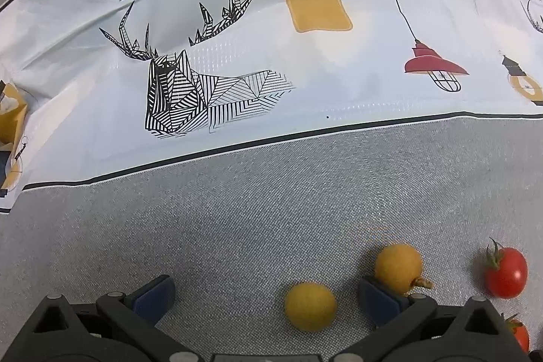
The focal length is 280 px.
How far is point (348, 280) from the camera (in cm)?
14.9
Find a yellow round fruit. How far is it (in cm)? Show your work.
Position in the image: (310, 307)
Edge pixels: (283, 307), (337, 307)
Apparent size = 337 - 283 = 54 px
Physical size ~ 2.8 cm
Distance from the camera = focal length * physical size / apparent size = 280 * 2.8 / 54 = 14.5 cm
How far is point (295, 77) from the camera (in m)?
0.216
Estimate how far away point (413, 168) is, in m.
0.172
